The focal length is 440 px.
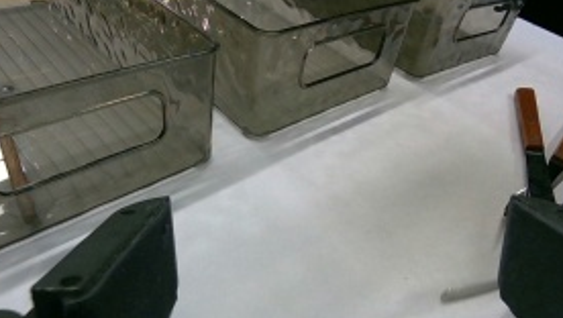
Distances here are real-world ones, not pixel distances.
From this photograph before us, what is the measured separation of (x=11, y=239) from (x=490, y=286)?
9.53 inches

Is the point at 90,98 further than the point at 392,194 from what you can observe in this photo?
No

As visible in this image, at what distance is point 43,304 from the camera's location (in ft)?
0.208

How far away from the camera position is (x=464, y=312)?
8.46 inches

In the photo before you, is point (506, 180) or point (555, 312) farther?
point (506, 180)

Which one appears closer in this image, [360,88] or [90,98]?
[90,98]

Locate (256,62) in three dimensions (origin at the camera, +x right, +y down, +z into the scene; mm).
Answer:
(-14, -56, 262)

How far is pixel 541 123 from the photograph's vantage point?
0.371 meters

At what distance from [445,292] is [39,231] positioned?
0.207m

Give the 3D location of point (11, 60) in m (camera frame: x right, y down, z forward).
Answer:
(-0.195, -0.071, 0.331)

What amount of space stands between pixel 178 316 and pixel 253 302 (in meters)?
0.035

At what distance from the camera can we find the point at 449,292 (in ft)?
0.733

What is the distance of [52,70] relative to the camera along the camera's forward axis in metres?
0.328

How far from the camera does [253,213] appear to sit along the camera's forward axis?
24.9cm

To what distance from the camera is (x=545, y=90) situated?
0.420 m

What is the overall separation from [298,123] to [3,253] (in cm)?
19.4

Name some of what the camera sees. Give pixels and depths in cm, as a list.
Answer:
- handles (527, 121): 34.7 cm

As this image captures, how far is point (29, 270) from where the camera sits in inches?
8.02
